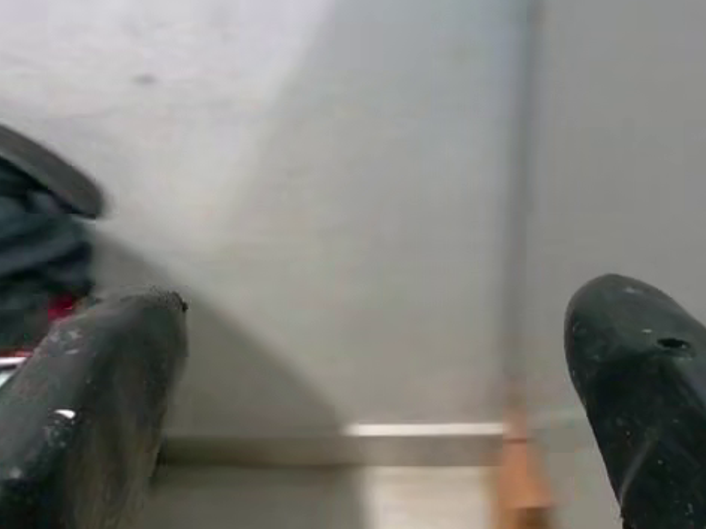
Tell me which of the spot at (703, 347) and the spot at (335, 508) is more distant from the lens. Tell me briefly. The spot at (335, 508), I'd say.
What is the distance between the camera and the spot at (205, 525), in cm? Tell me briefly. About 91.6 centimetres.
Ranking the spot at (515, 410) and the spot at (2, 404) by distance from the camera, which comes out farther? Answer in a sentence. The spot at (515, 410) is further away.
From this vantage point, how far off is the spot at (343, 263), in cm? Answer in a sentence. The camera is 80.1 centimetres from the spot at (343, 263).
